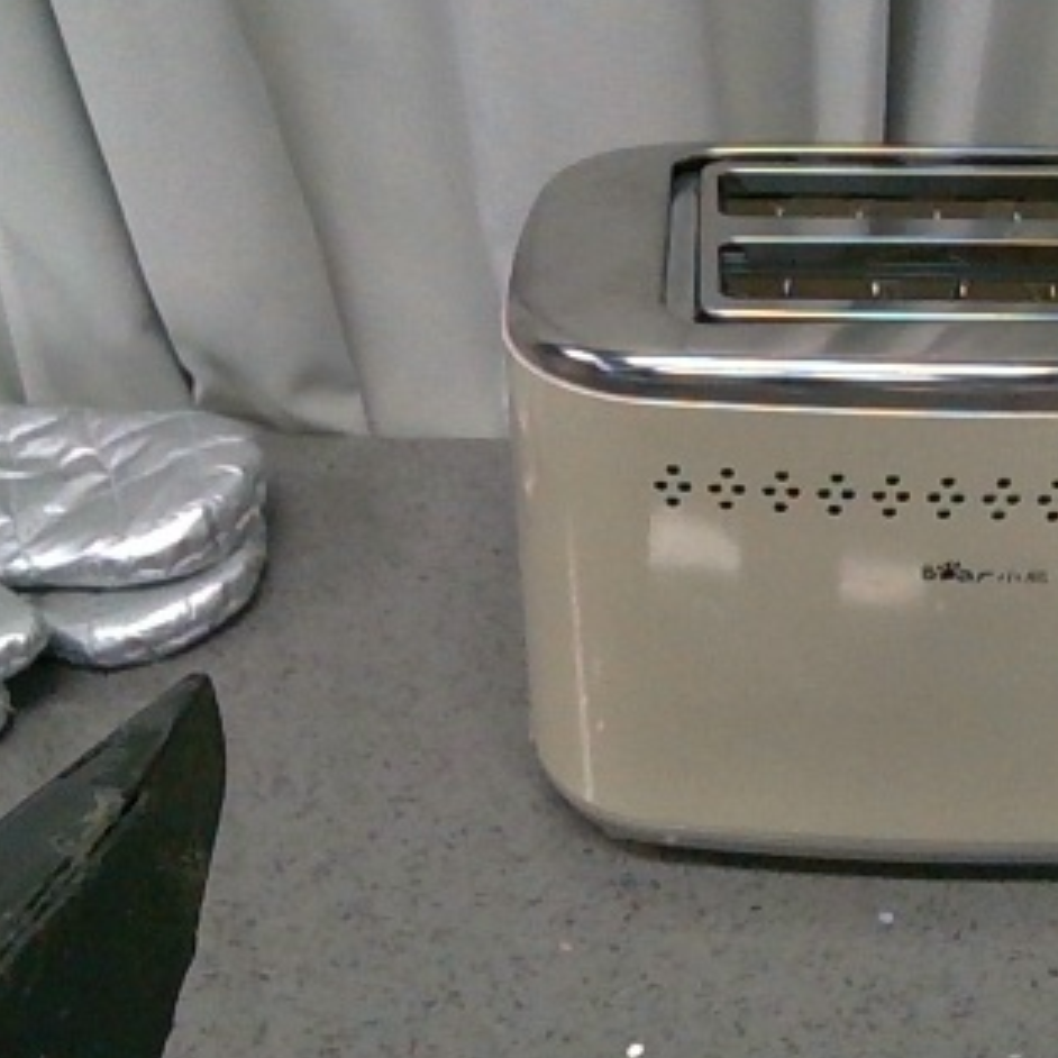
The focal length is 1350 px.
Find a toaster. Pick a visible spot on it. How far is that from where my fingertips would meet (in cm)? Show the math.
Where the fingertips would meet: at (744, 711), depth: about 10.0 cm
Toaster: at (995, 564), depth: about 33.7 cm
Forward = object depth - fingertip depth = 33.7 - 10.0 = 23.7 cm
Right of the fingertips: about 8.2 cm
Down from the fingertips: about 1.6 cm
Distance = sqrt(forward^2 + right^2 + down^2) = sqrt(23.7^2 + 8.2^2 + 1.6^2) = 25.1 cm
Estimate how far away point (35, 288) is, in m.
0.587
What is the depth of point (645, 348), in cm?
32.0
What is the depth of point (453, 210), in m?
0.594
